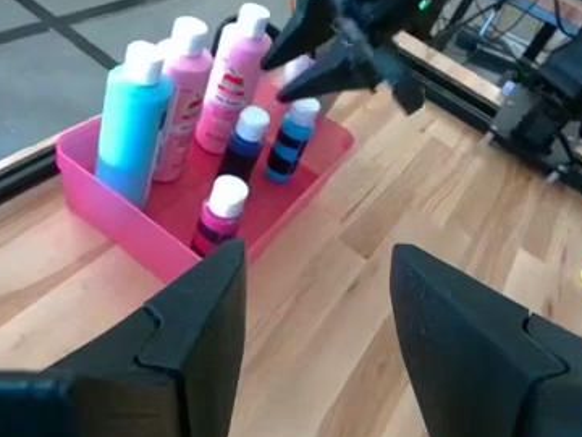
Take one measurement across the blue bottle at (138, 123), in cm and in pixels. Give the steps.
Actual size ≈ 4.6 cm
Endpoints: (102, 114), (162, 129)
Size in the image = √((162 - 102)² + (129 - 114)²) = 62 px
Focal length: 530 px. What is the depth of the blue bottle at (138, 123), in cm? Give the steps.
Depth = focal length × actual size / size in the image = 530 × 4.6 / 62 = 39.3 cm
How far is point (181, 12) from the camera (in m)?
2.573
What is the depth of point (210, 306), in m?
0.075
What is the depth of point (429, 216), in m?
0.614
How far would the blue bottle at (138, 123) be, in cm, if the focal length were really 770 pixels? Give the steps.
Depth = focal length × actual size / size in the image = 770 × 4.6 / 62 = 57.1 cm
